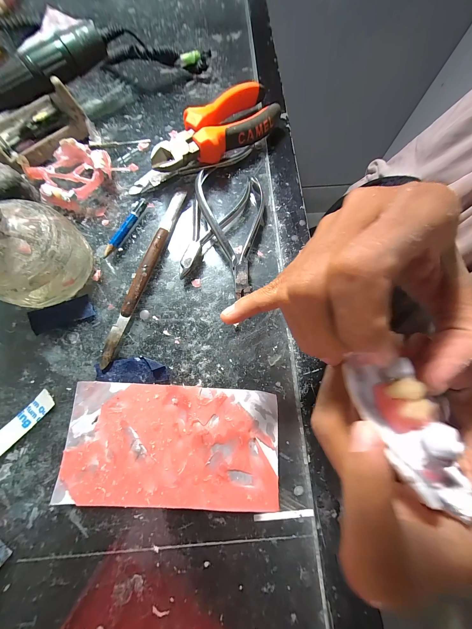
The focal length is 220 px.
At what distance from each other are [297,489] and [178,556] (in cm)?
8.6

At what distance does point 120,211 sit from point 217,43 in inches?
11.26

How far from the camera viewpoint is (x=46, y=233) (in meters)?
0.154

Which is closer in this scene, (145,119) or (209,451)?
(209,451)

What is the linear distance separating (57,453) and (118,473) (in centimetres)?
4.7

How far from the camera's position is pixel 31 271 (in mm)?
150

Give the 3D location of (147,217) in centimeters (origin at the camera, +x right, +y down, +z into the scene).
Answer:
(-8.4, -9.2, 21.1)

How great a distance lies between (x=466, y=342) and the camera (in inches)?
3.47

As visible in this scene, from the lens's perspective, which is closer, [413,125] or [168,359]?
[168,359]

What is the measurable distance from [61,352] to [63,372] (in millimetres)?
16

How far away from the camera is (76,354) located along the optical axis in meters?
0.175

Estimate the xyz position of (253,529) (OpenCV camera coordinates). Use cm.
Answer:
(1.2, 14.3, 14.8)

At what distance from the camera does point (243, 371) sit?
17.6 centimetres

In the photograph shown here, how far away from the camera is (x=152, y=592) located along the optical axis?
5.26 inches

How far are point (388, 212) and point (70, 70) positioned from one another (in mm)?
324

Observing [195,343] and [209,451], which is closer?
[209,451]

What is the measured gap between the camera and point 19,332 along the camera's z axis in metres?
0.178

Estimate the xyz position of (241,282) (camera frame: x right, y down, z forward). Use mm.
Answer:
(4, -26, 184)

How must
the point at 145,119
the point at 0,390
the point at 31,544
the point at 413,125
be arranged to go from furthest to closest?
1. the point at 413,125
2. the point at 145,119
3. the point at 0,390
4. the point at 31,544

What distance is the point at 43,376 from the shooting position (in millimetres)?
169

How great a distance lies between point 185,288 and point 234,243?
63 mm

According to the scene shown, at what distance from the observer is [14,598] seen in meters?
0.133

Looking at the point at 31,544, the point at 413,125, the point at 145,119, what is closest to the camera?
the point at 31,544
